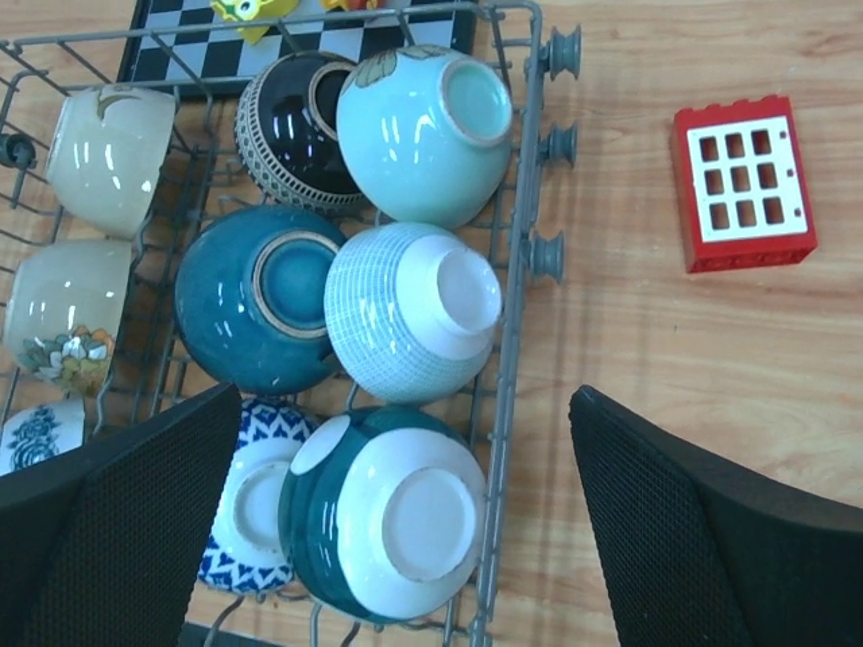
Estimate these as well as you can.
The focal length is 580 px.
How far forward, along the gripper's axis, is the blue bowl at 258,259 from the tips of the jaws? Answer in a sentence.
Moving straight along its axis, the tool tip reaches the level of the blue bowl at 258,259 after 14.5 centimetres.
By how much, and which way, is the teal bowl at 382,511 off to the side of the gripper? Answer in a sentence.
The TCP must translate sideways to align with the teal bowl at 382,511, by 1.4 centimetres left.
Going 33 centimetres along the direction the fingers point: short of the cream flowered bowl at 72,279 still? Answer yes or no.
No
